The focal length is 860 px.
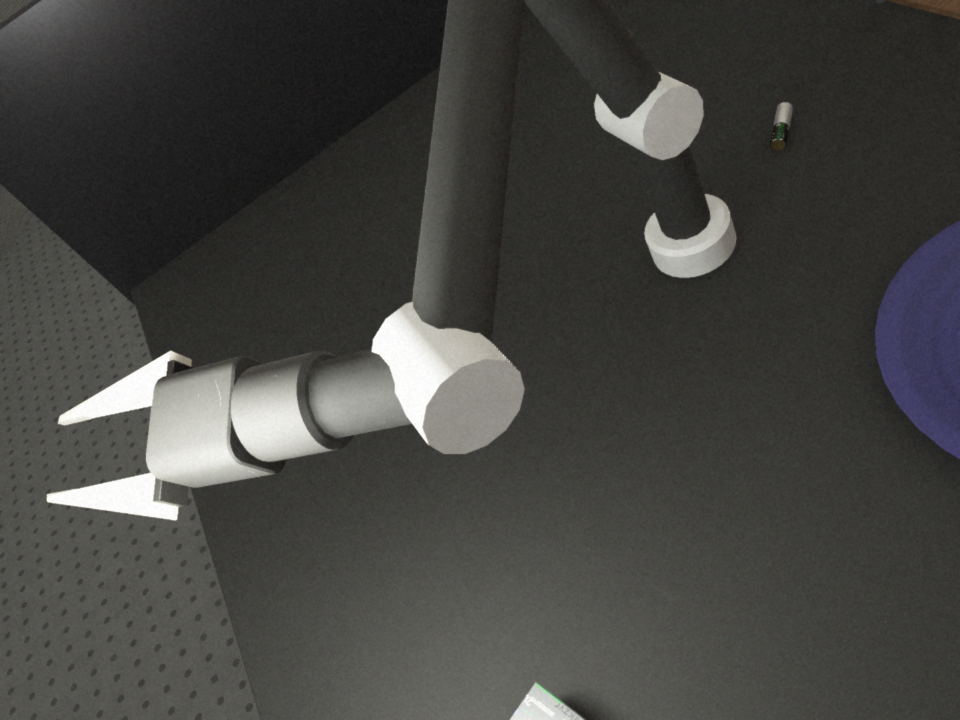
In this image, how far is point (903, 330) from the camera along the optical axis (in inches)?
24.05

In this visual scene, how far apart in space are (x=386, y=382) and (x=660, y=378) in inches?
12.97

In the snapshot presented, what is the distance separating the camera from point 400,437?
0.770m

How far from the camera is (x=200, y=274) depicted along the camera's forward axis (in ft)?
3.511

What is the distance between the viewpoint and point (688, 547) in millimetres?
598

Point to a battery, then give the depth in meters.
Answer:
(781, 126), 0.784 meters

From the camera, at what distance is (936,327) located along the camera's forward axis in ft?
1.998

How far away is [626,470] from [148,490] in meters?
0.342

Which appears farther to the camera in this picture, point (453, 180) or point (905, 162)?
point (905, 162)

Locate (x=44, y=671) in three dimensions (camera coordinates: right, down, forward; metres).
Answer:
(-1.011, 0.723, 1.997)

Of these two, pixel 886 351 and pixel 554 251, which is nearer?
pixel 886 351

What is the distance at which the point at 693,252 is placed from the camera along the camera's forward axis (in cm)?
71.3

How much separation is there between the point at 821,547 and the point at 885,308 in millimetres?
185

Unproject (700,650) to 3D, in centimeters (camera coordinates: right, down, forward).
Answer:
(14.2, 18.7, 55.4)

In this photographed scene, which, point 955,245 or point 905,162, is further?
point 905,162

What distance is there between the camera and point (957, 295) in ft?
2.028

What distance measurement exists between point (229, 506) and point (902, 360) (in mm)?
585

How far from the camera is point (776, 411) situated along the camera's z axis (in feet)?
2.073
